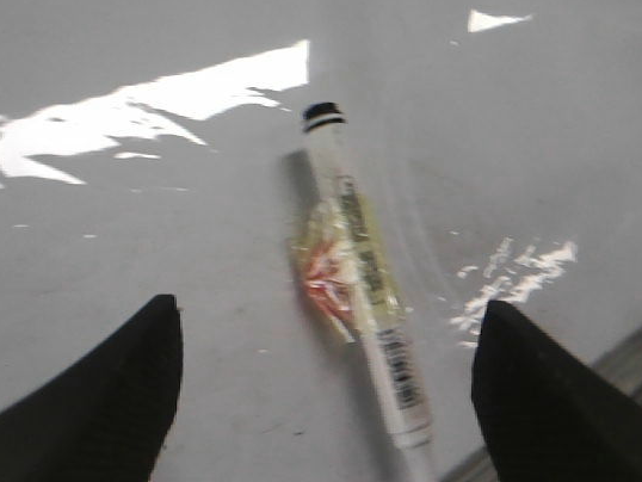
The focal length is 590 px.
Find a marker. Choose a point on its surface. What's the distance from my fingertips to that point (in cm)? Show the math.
Where the fingertips would meet: pixel (328, 339), depth ≈ 11.6 cm
Marker: pixel (378, 311), depth ≈ 18.6 cm
Ahead = object depth − fingertip depth = 18.6 − 11.6 = 7.0 cm
Right of the fingertips ≈ 1.6 cm
Down from the fingertips ≈ 1.1 cm
Straight-line distance = √(ahead² + right² + down²) = √(7.0² + 1.6² + 1.1²) = 7.3 cm
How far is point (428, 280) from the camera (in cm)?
22.8
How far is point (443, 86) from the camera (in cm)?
26.2
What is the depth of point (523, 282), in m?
0.242
